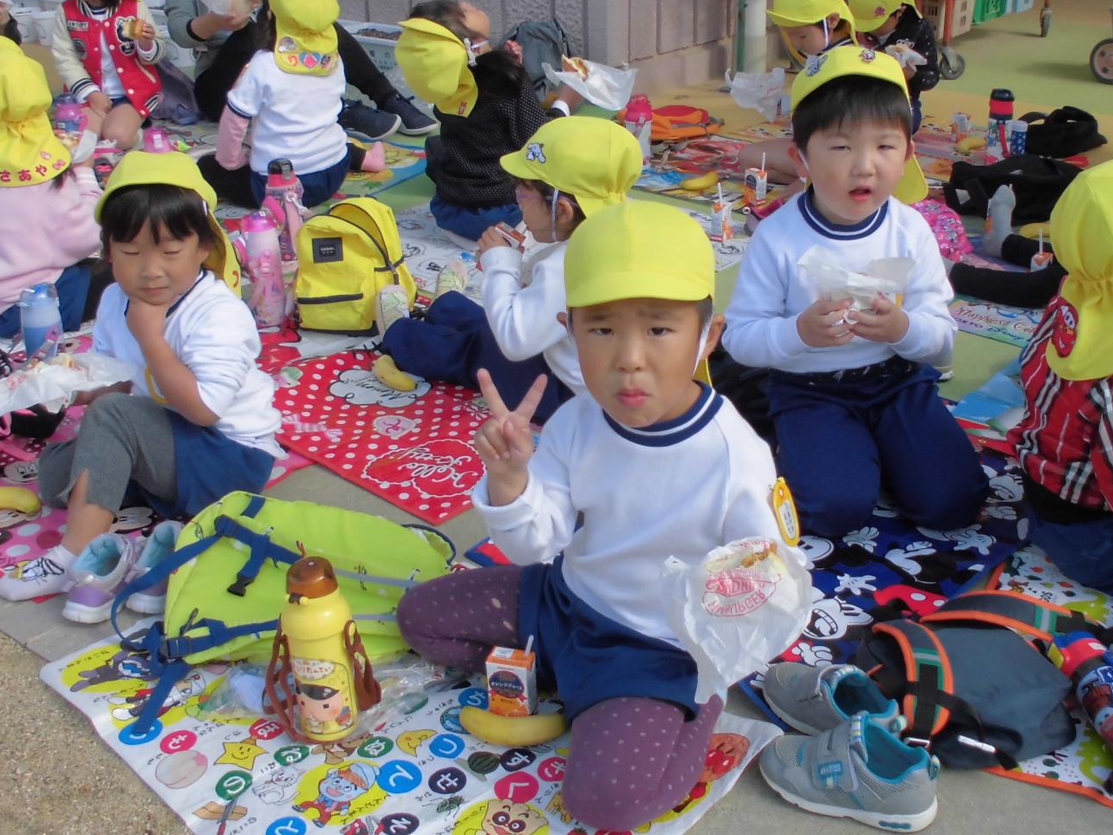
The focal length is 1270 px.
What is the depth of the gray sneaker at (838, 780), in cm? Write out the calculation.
Opposite edges: (758, 760), (937, 802)
Actual span across the line of sight ≈ 34.2 cm
Span in pixels = √((937 - 758)² + (802 - 760)²) = 184 px
Depth = focal length · actual span / span in pixels = 1270 · 34.2 / 184 = 236.1 cm
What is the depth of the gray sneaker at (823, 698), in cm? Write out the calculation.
Opposite edges: (766, 701), (896, 702)
Actual span across the line of sight ≈ 26.1 cm
Span in pixels = √((896 - 766)² + (702 - 701)²) = 130 px
Depth = focal length · actual span / span in pixels = 1270 · 26.1 / 130 = 255.0 cm
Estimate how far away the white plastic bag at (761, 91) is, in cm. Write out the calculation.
Opposite edges: (729, 93), (788, 93)
Actual span across the line of sight ≈ 30.4 cm
Span in pixels = 788 - 729 = 59 px
Depth = focal length · actual span / span in pixels = 1270 · 30.4 / 59 = 654.4 cm
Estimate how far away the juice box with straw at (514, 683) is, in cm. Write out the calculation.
Opposite edges: (510, 648), (510, 717)
Actual span across the line of sight ≈ 13.9 cm
Span in pixels = 717 - 648 = 69 px
Depth = focal length · actual span / span in pixels = 1270 · 13.9 / 69 = 255.8 cm
